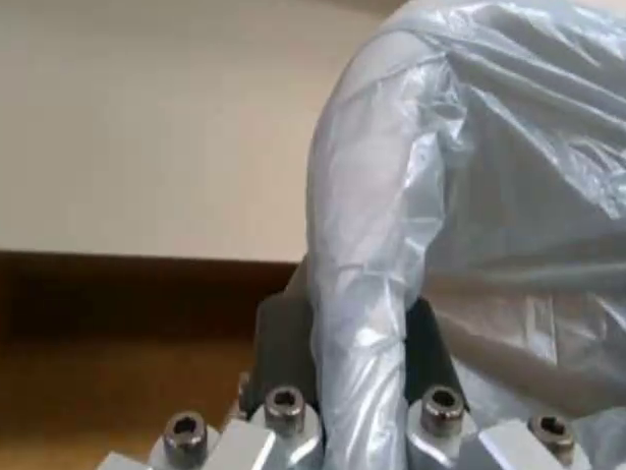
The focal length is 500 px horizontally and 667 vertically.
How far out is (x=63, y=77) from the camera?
25.2 centimetres

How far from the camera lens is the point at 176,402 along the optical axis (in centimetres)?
51.0

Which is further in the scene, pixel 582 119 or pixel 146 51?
pixel 146 51

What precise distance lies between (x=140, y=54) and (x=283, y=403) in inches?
8.09

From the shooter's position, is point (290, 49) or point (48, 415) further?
point (48, 415)

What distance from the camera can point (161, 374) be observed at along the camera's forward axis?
1.750 feet

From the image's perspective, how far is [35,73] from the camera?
0.247m

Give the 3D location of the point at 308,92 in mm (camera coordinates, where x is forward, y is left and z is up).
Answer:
(296, 3, 62)

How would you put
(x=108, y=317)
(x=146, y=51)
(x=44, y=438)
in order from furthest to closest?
(x=108, y=317)
(x=44, y=438)
(x=146, y=51)

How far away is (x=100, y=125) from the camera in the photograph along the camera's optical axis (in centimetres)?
26.8

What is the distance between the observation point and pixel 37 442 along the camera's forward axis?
0.435 metres

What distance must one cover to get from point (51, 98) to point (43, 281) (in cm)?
40.5

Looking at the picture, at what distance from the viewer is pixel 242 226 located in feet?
1.049

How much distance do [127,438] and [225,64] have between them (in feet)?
1.038

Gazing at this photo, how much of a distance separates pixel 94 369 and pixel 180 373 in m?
0.091

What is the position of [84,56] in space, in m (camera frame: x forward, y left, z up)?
(0.252, 0.116, 0.068)

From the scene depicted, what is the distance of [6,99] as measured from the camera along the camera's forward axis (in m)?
0.248
